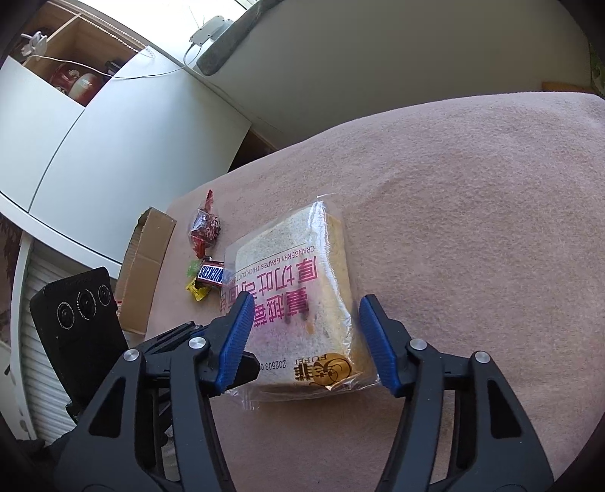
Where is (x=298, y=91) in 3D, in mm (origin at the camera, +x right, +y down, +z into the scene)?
(-17, -419, 565)

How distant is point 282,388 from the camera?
93 mm

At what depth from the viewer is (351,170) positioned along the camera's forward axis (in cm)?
16.9

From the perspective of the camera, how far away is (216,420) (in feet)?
0.495

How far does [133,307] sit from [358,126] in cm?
44.7

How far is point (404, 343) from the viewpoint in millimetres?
73

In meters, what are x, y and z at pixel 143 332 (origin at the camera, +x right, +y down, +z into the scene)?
(-0.302, 0.174, 0.334)

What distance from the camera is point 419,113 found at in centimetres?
14.4

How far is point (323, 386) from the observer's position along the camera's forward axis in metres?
0.083

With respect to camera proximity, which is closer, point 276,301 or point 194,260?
point 276,301

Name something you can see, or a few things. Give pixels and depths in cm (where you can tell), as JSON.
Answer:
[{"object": "white cabinet", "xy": [95, 144]}, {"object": "cardboard box", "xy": [146, 261], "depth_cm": 36.6}]

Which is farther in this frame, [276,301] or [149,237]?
[149,237]

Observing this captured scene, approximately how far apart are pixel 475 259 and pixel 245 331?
113mm

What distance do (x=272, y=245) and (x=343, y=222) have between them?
49 mm

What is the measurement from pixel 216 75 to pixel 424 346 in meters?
0.807

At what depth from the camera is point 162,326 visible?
11.59 inches

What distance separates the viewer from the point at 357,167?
0.546ft

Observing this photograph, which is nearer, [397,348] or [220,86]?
[397,348]
